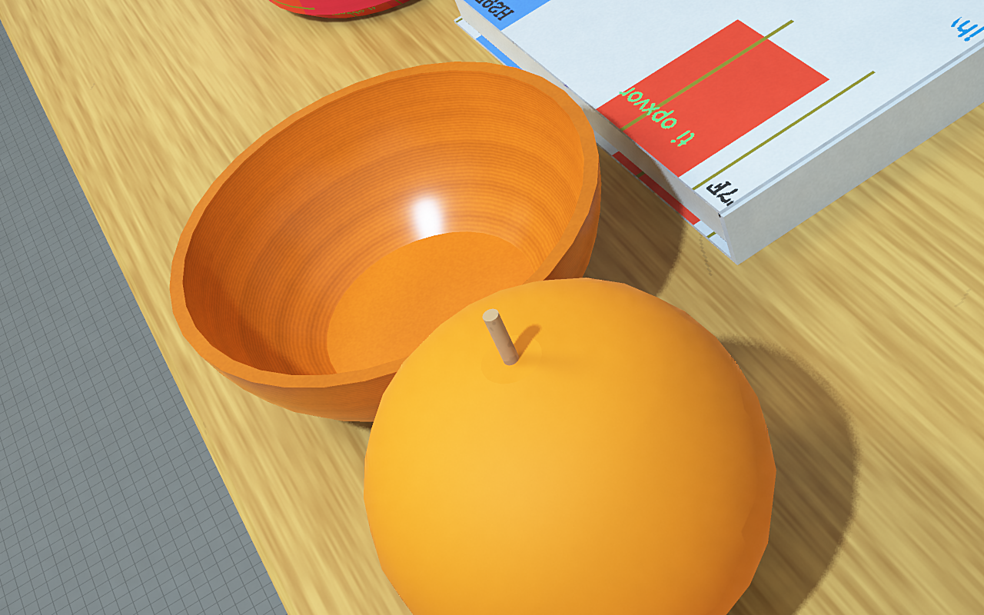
[request] Camera distance of the spot at (x=600, y=296)?
[reply] approx. 23.8 centimetres
[request] Compute the depth of the spot at (x=597, y=579) in camera coordinates.
[reply] approx. 21.8 centimetres
[request] Please estimate how far the bowl at (x=382, y=228) lies from the spot at (x=770, y=414).
[reply] approx. 10.8 centimetres
